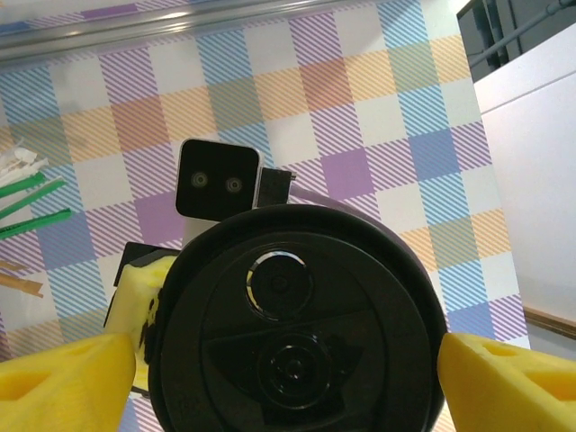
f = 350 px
distance from camera to pixel (x=409, y=278)?
(A) 0.804 metres (B) 0.099 metres (C) 0.200 metres (D) 0.401 metres

B

distance from camera to pixel (x=113, y=255)?
(A) 0.229 metres (B) 0.137 metres (C) 0.635 metres (D) 0.381 metres

C

distance from camera to pixel (x=305, y=389)?
(A) 0.143 metres (B) 0.095 metres (C) 0.063 metres

B

